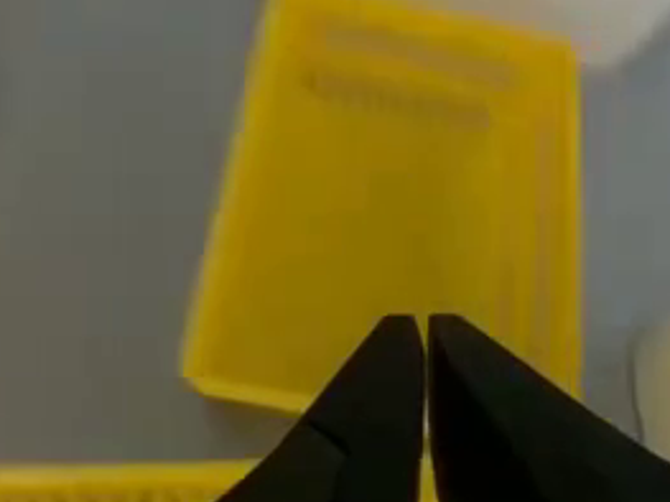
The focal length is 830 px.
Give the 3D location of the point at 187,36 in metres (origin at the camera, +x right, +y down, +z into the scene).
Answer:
(-0.060, -0.087, 0.341)

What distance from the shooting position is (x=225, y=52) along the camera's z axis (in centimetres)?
34.1

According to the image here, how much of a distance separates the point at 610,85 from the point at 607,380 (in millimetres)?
141

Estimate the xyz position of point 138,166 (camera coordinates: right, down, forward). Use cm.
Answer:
(-7.2, -3.1, 31.1)

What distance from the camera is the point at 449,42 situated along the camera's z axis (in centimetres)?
30.9

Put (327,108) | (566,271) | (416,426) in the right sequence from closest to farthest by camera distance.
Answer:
(416,426) → (566,271) → (327,108)

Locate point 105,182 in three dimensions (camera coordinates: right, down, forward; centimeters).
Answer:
(-8.3, -2.5, 30.6)

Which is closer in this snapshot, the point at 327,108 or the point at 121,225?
the point at 121,225

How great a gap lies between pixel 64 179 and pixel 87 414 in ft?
0.283

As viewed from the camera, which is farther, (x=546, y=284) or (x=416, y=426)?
(x=546, y=284)

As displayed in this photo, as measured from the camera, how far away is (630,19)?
0.338 meters

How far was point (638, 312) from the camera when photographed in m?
0.325

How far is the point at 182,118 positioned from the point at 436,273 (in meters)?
0.114

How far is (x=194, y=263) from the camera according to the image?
299 mm

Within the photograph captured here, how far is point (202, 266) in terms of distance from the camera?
299 mm

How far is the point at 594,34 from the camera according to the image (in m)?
0.349

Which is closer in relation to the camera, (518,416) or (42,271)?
(518,416)

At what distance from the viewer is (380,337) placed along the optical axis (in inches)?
3.90

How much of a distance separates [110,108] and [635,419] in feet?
0.747

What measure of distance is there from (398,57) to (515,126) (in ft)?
0.179

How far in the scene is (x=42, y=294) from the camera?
0.932ft

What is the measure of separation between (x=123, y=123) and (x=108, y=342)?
87 mm

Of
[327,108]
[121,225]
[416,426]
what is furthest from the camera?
[327,108]
